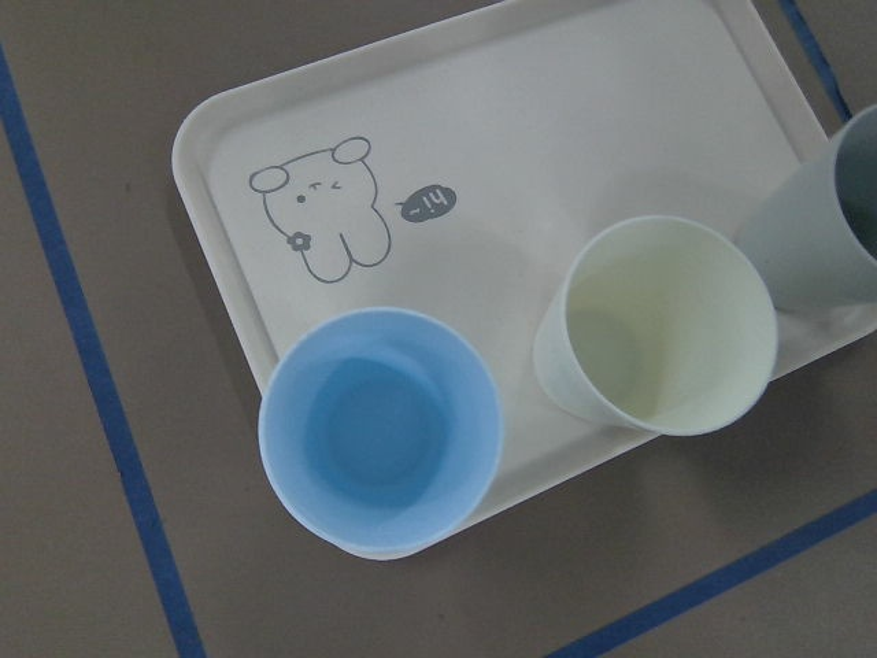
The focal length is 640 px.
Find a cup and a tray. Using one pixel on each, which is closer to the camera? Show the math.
Cup: at (381, 417), depth: about 28.0 cm
Tray: at (483, 137), depth: about 31.4 cm
Compare the depths: 28.0 < 31.4
Answer: cup
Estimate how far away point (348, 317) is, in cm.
21.9
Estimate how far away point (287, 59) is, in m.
0.31
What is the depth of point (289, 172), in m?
0.30
